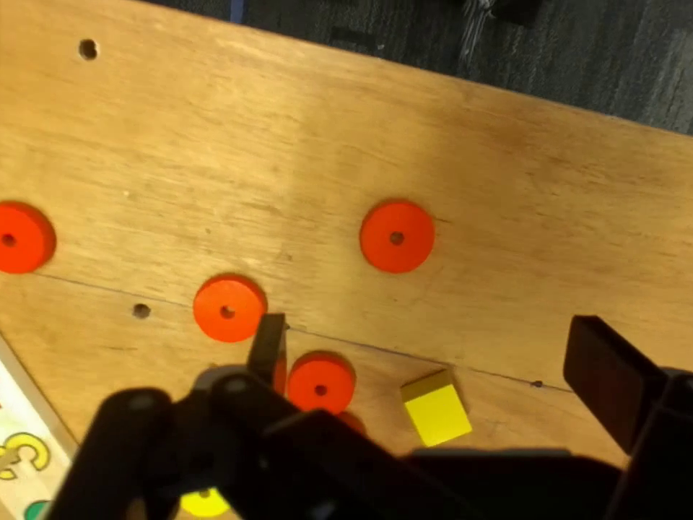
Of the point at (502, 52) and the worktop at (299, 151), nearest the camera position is the worktop at (299, 151).
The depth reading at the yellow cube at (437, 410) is 28.3 centimetres.
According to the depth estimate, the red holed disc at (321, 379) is 28.3 centimetres from the camera.
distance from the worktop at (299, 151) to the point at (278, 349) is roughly 14.3 centimetres
